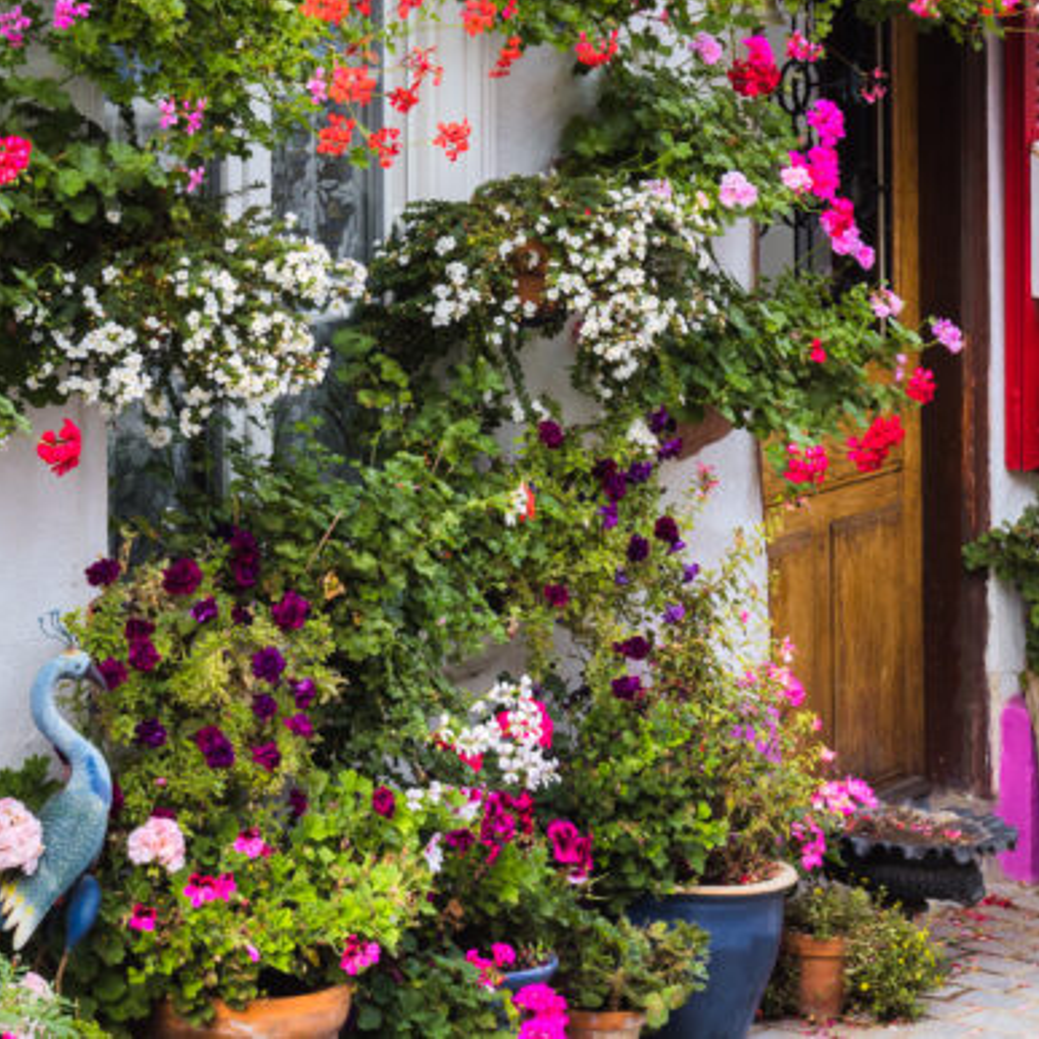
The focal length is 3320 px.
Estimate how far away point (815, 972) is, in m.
7.066
